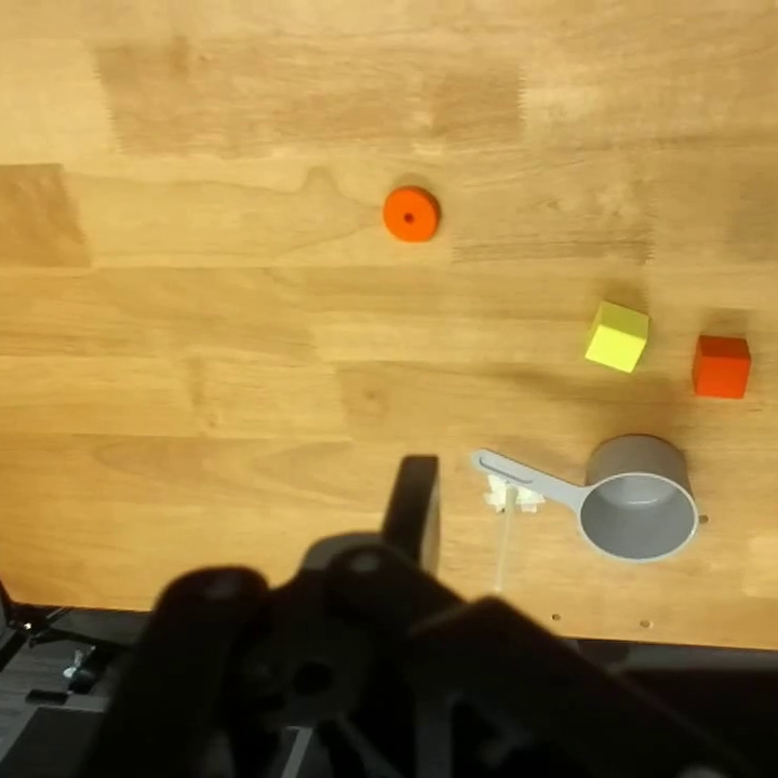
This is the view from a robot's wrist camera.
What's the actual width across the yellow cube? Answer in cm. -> 3.8 cm
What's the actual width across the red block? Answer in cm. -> 3.6 cm
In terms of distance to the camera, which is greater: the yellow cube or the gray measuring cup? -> the gray measuring cup
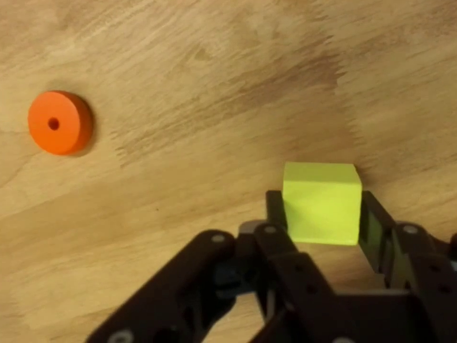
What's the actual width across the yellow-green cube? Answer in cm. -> 3.4 cm
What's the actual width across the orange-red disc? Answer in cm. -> 3.7 cm
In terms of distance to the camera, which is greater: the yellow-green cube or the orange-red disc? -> the orange-red disc
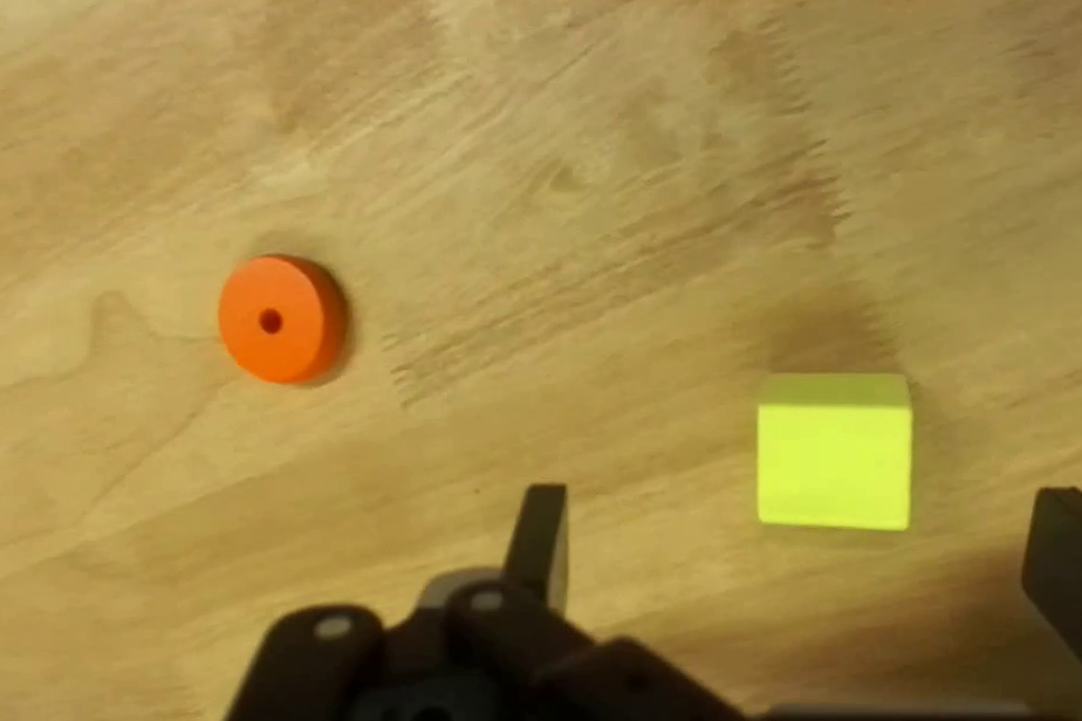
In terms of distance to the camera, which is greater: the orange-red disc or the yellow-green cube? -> the orange-red disc
